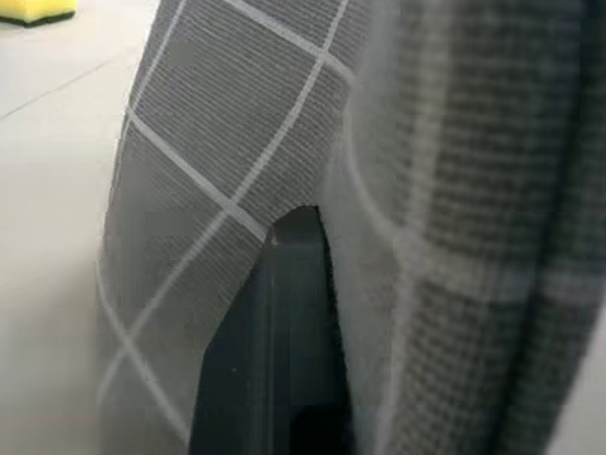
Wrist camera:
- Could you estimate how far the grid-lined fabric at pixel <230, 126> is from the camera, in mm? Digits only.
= 112
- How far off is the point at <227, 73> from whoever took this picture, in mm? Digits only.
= 114
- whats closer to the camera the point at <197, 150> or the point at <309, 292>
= point at <309, 292>
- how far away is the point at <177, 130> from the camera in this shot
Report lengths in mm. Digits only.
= 120
